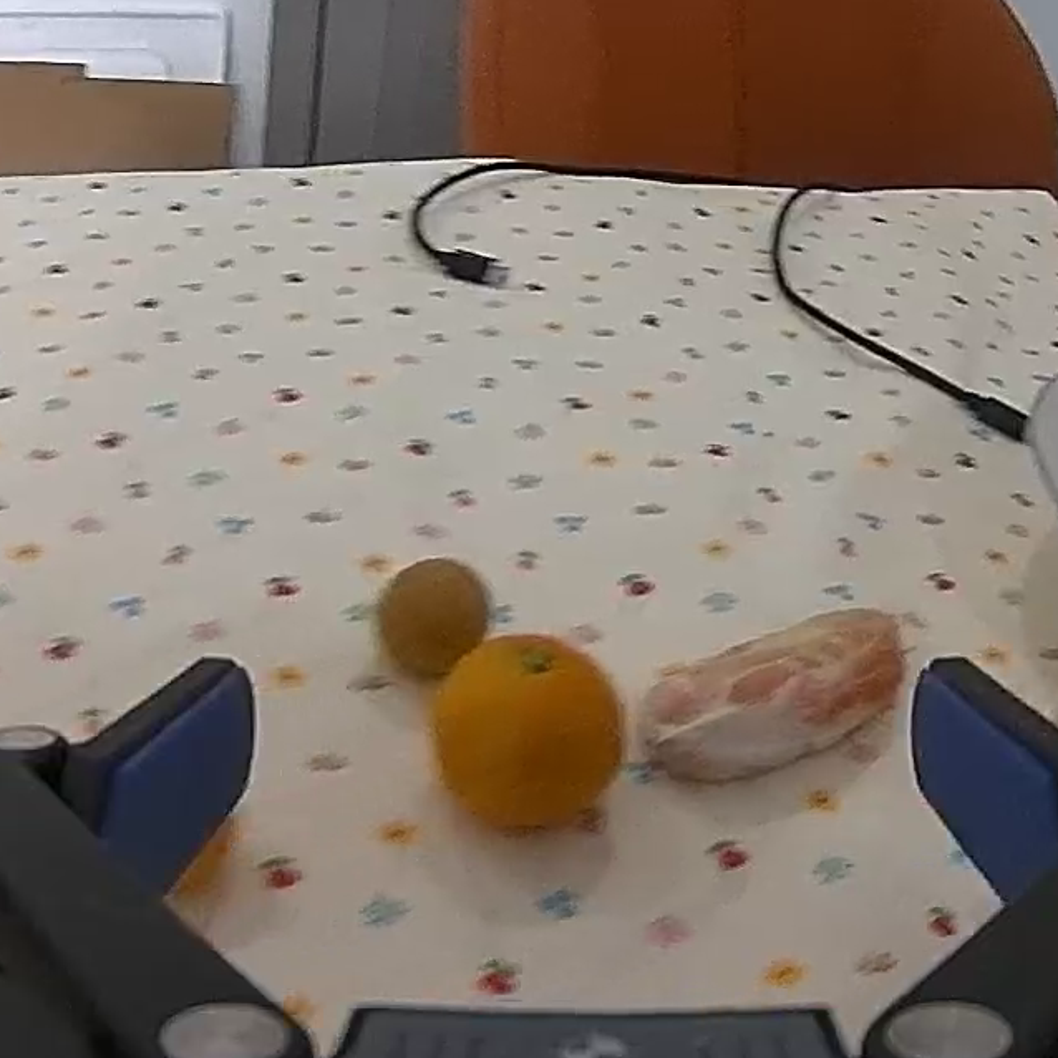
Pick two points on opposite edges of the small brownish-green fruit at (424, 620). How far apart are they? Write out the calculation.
Real size ≈ 2.9 cm
Endpoints: (383, 659), (476, 572)
Size in the image = sqrt((476 - 383)^2 + (659 - 572)^2) = 127 px
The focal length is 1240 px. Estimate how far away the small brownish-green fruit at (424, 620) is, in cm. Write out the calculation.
Depth = focal length * real size / size in the image = 1240 * 2.9 / 127 = 28.3 cm
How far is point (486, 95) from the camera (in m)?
0.592
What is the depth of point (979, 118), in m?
0.806
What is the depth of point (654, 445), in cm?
37.2
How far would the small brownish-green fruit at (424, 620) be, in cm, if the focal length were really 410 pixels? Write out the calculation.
Depth = focal length * real size / size in the image = 410 * 2.9 / 127 = 9.4 cm
